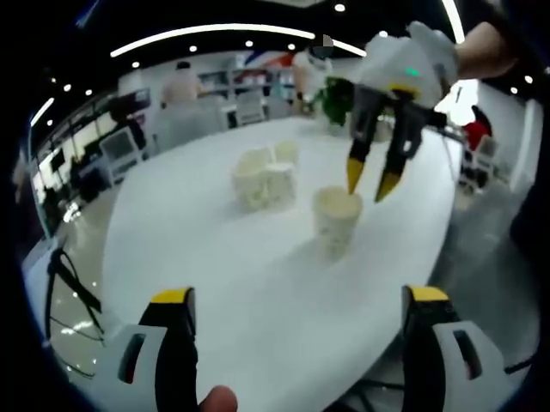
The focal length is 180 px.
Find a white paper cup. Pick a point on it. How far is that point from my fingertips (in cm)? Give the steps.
Where the fingertips would meet: at (291, 281), depth ≈ 12.4 cm
White paper cup: at (287, 148), depth ≈ 44.6 cm
Ahead = object depth - fingertip depth = 44.6 - 12.4 = 32.2 cm
Right of the fingertips ≈ -1.6 cm
Down from the fingertips ≈ -21.0 cm
Straight-line distance = √(ahead² + right² + down²) = √(32.2² + (-1.6)² + (-21.0)²) = 38.5 cm
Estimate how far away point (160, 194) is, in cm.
44.8
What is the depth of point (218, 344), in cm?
16.4
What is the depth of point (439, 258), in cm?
24.8
